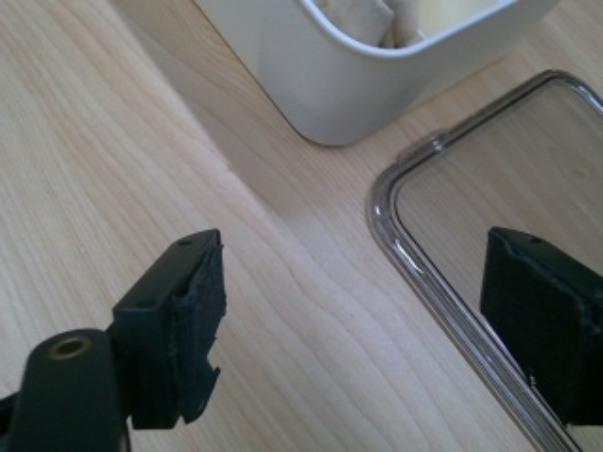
Work out how far pixel 168,287 is from the camera's viewpoint. A rough figure will do. 7 centimetres.
Work out how far pixel 521,147 is from the camera's viewpoint. A rough figure will do. 25 centimetres.
Work out how far pixel 483,392 is from the camera's viewpoint. A rough figure will do. 19 centimetres.
Work out how far pixel 338,422 is from the camera's viewpoint. A rough figure will do. 17 centimetres.
Work out how far pixel 238,394 is from the camera's viewpoint. A rough figure will do. 17 centimetres.
Work out how far pixel 34,266 is from the camera's viewpoint. A rough figure will do. 17 centimetres.
